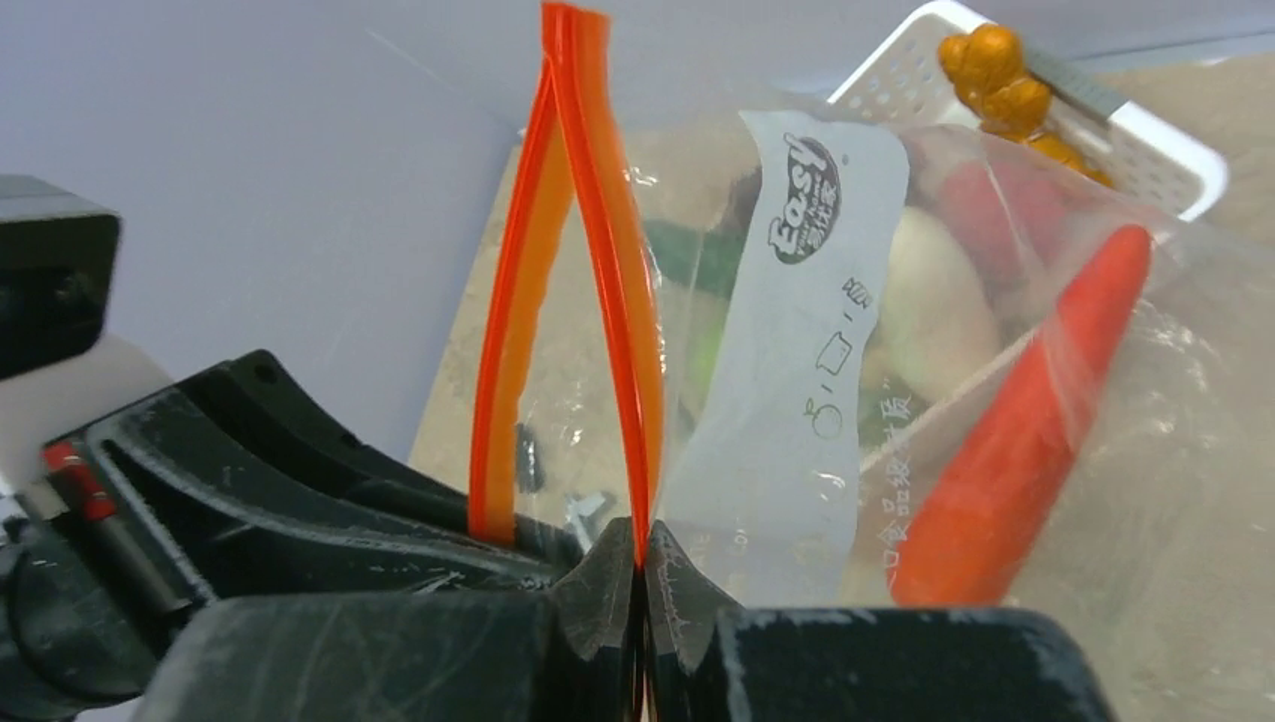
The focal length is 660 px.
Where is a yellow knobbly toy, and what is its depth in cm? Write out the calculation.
Pixel: (997, 89)
Edge pixels: (994, 133), (1051, 96)
Apparent size = sqrt((1051 - 994)**2 + (133 - 96)**2) = 68 px
Real size ~ 3.6 cm
Distance from the camera = focal length * real size / apparent size = 660 * 3.6 / 68 = 34.9 cm
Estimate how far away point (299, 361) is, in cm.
72.1
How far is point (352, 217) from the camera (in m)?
0.734
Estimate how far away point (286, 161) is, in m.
0.678
